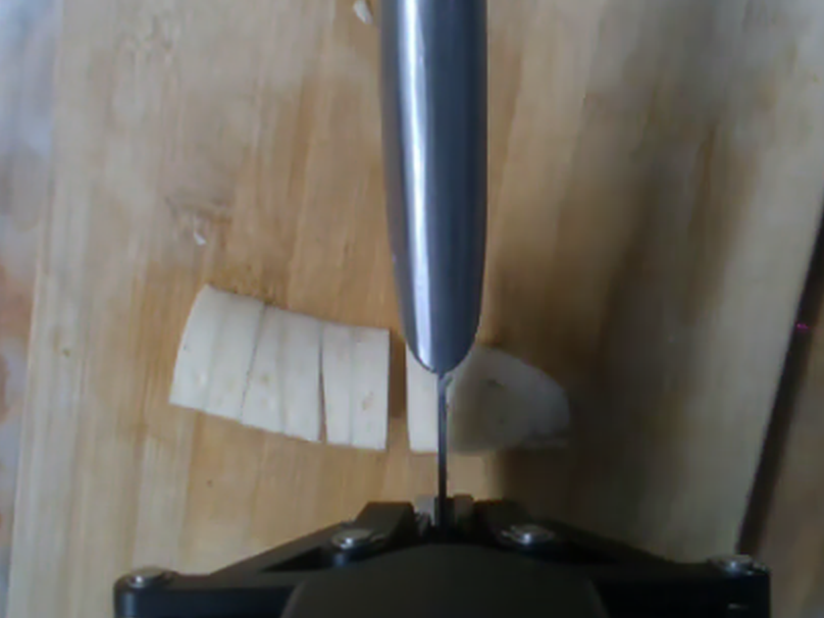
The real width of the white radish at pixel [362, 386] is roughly 0.8 in.
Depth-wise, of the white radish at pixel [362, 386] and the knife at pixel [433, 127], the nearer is the knife.
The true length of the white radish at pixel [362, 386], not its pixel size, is 1.4 in.
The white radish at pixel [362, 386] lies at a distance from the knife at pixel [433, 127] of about 5.8 in.
